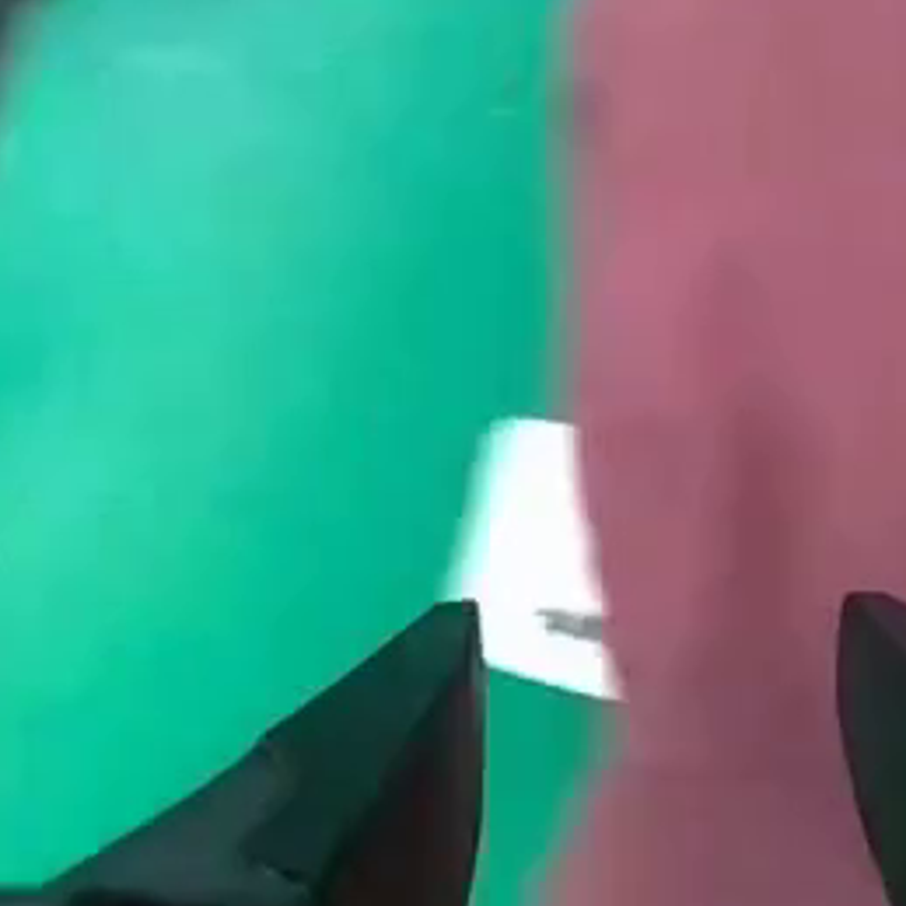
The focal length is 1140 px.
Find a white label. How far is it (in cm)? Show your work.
Position in the image: (554, 606)
Edge pixels: (494, 423), (540, 685)
Span in pixels = √((540 - 494)² + (685 - 423)²) = 266 px
True span ≈ 4.2 cm
Depth = focal length × true span / span in pixels = 1140 × 4.2 / 266 = 18.0 cm
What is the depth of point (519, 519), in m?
0.182
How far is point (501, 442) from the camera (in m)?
0.183
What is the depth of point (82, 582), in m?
0.219
